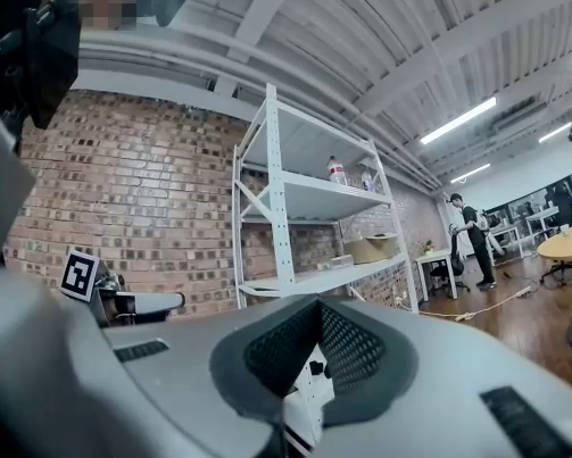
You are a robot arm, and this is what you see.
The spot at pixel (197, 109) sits 1169 mm from the camera.
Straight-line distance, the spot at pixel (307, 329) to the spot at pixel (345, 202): 995 mm.
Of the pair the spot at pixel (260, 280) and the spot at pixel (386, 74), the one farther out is the spot at pixel (386, 74).
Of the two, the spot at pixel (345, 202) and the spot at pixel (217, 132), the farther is the spot at pixel (217, 132).
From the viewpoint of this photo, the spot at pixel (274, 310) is 91 mm away.
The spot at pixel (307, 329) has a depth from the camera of 96 mm.
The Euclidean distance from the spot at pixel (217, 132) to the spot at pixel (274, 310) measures 1507 mm.
